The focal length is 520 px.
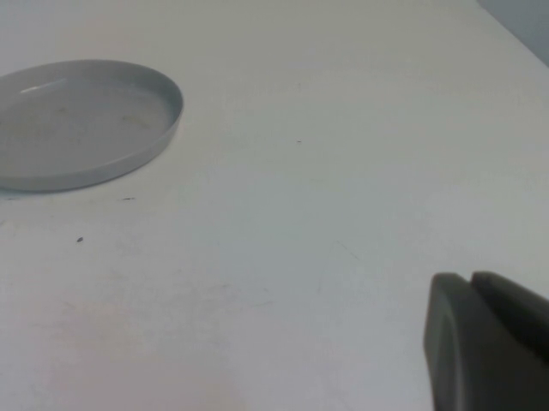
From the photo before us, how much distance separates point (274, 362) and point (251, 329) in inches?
0.97

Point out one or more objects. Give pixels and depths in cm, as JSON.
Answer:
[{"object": "grey plate", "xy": [77, 120], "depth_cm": 44.8}]

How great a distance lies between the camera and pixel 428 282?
1.065ft

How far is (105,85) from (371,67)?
0.871ft

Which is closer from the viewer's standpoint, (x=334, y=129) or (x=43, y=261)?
(x=43, y=261)

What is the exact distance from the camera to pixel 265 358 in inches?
11.05

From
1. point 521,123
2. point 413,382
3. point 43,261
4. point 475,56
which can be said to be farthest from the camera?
point 475,56

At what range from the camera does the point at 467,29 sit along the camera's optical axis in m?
0.620

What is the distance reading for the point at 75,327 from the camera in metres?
0.292

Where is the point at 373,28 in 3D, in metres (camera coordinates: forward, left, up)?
(0.615, -0.118, 0.221)

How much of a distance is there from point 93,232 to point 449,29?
0.483m

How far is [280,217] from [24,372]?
7.15 inches

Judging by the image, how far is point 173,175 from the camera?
0.398 metres

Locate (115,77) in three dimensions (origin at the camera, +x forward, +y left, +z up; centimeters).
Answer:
(49.5, 14.9, 13.2)

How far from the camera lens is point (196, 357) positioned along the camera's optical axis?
0.918ft

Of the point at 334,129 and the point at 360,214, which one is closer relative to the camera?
the point at 360,214

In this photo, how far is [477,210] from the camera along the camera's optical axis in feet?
1.237

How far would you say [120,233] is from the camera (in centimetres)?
34.9
